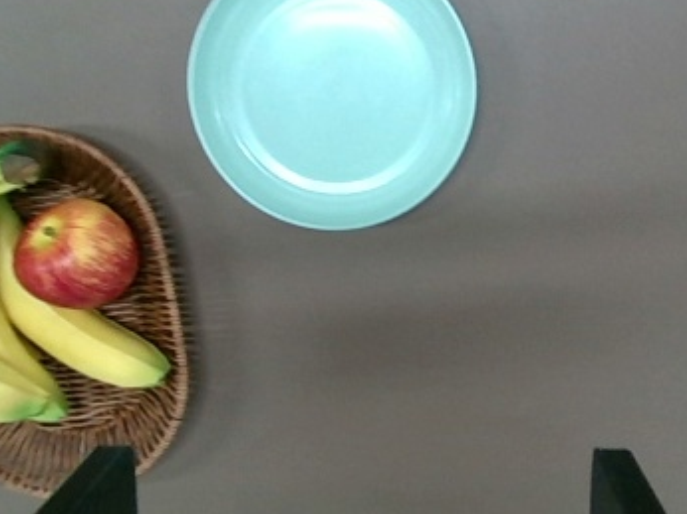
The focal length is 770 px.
What would you say the width of the red-yellow apple is in metres? Answer in JSON.
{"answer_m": 0.075}

Not the pixel distance, the real one: how far is the brown wicker basket at x=26, y=457 from the plate at x=332, y=64 in metres? Answer in JSON.
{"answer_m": 0.376}

